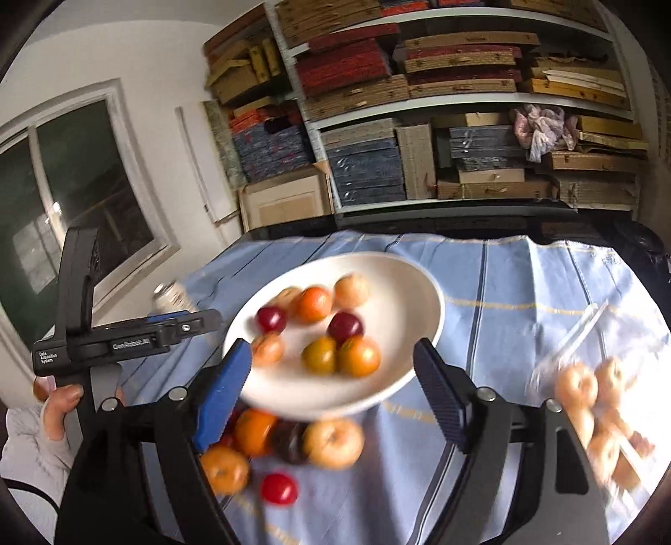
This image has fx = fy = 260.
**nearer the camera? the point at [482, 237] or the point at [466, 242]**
point at [466, 242]

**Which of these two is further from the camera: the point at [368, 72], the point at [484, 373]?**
point at [368, 72]

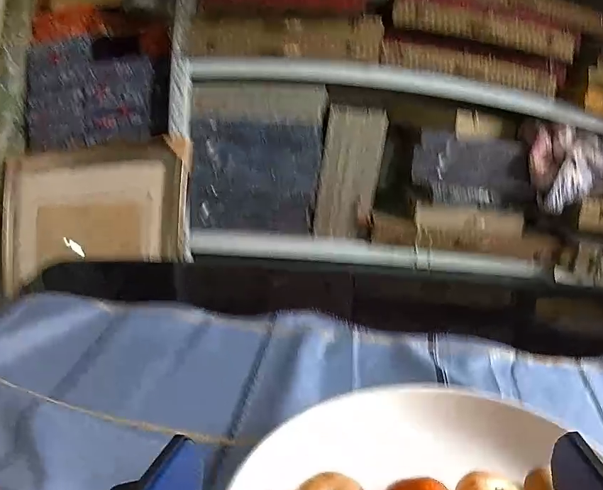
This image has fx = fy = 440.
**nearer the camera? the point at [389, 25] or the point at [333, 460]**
point at [333, 460]

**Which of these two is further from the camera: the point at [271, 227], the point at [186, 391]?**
point at [271, 227]

